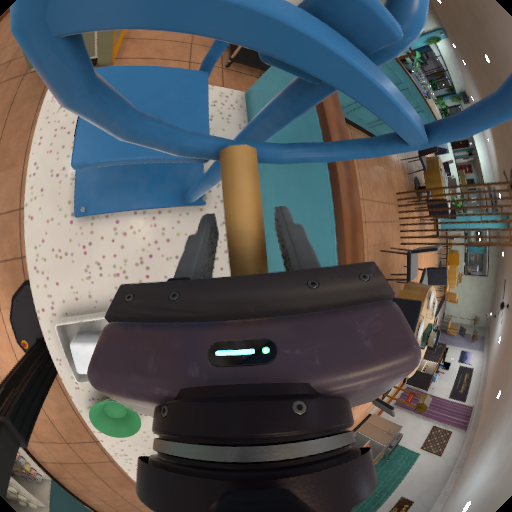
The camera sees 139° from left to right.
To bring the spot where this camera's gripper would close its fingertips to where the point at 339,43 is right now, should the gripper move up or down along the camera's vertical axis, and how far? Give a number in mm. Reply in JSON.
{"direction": "up", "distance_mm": 43}

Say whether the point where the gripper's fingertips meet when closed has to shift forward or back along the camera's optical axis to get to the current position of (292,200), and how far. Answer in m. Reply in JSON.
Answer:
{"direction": "forward", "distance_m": 0.291}

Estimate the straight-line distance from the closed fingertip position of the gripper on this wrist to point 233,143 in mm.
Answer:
59

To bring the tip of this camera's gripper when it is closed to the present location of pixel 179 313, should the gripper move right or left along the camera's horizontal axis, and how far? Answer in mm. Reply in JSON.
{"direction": "left", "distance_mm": 18}

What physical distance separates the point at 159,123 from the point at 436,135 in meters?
0.17

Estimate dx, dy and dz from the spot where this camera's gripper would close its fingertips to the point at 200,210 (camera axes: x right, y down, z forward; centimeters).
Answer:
(-12.8, -8.5, 33.7)

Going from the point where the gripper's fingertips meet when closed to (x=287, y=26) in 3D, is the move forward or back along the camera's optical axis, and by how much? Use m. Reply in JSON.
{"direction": "back", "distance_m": 0.130}

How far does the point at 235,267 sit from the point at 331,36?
0.408 ft

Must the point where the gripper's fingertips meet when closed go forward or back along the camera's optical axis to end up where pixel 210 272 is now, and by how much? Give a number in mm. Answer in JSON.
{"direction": "back", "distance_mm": 39}

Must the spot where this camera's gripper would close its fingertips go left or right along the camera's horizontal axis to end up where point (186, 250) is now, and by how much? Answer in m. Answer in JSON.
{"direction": "left", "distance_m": 0.033}

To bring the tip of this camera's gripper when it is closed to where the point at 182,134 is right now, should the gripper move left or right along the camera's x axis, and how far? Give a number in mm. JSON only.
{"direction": "left", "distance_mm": 34}

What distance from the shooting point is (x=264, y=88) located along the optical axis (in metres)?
0.46

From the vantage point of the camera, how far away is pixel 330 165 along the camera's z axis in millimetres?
348

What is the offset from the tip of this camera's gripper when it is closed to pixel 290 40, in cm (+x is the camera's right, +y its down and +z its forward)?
(1.8, -3.4, -12.4)

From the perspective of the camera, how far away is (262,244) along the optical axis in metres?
0.13

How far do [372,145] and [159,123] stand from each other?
0.471 ft

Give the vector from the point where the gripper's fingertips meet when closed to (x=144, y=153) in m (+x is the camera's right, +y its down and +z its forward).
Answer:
(-0.152, -0.120, 0.088)

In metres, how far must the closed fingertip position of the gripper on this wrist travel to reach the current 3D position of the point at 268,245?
0.40

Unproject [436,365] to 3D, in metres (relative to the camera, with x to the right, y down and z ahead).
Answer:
(5.028, 3.050, 3.781)

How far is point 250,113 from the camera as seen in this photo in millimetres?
538
